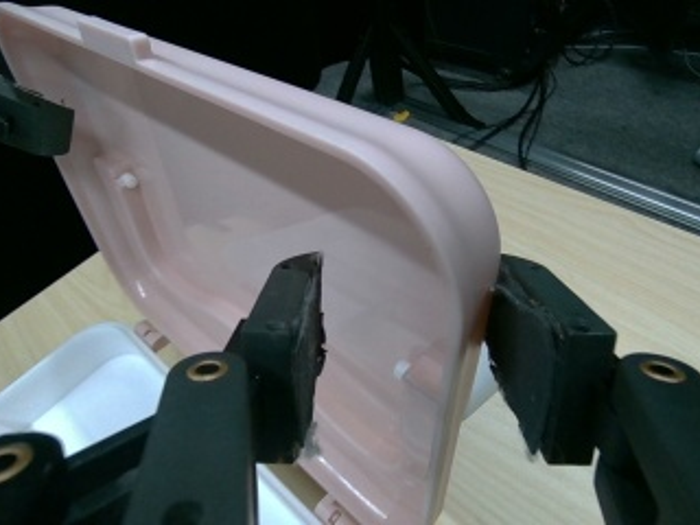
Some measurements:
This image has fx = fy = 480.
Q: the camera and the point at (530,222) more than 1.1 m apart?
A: No.
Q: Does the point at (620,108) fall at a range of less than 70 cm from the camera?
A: No.
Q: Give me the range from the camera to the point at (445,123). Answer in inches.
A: The depth is 64.6 in.
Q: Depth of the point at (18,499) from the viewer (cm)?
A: 5.0 cm from the camera.
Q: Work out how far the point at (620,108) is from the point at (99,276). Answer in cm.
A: About 166.6 cm.
